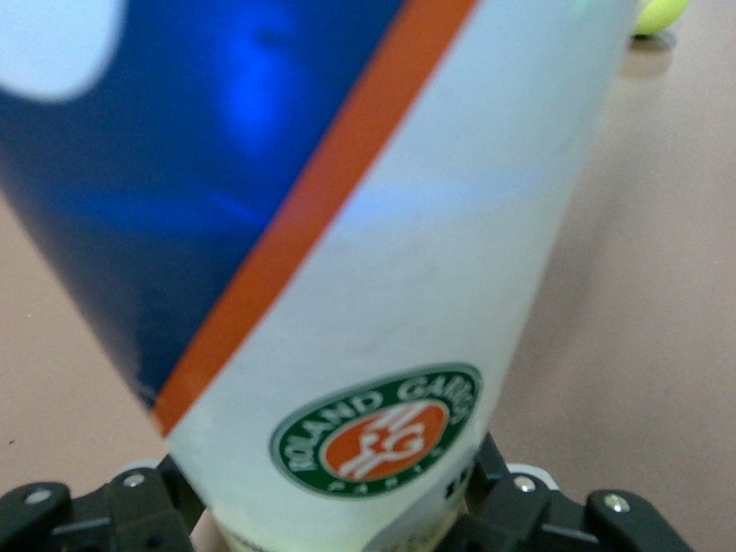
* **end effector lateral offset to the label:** 9 mm right.
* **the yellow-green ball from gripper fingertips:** 446 mm.
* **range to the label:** 60 mm.
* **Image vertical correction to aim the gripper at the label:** Up.
